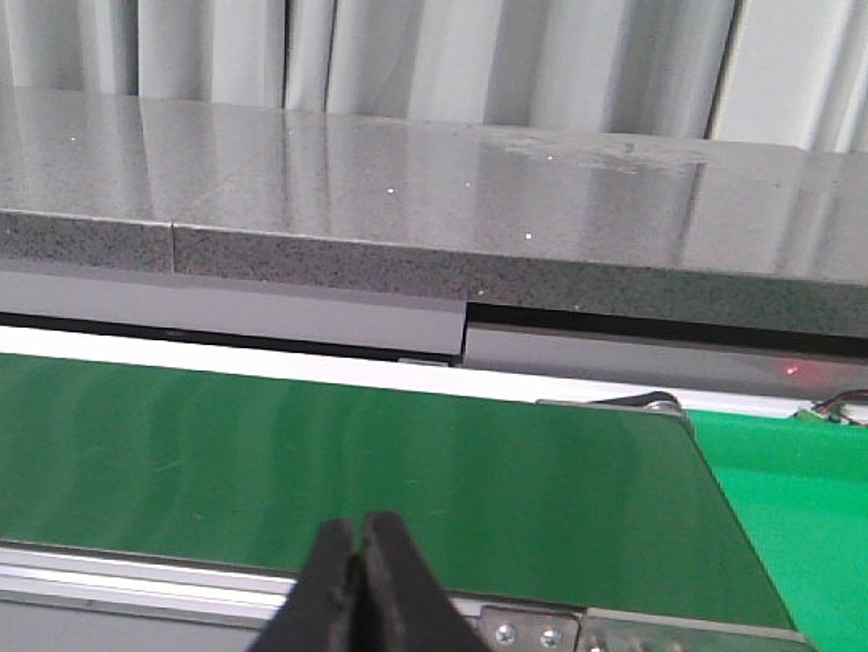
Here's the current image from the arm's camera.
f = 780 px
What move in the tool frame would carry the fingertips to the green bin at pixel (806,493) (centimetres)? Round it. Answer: right: 26 centimeters, down: 17 centimeters, forward: 32 centimeters
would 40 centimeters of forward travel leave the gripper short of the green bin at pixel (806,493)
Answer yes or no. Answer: no
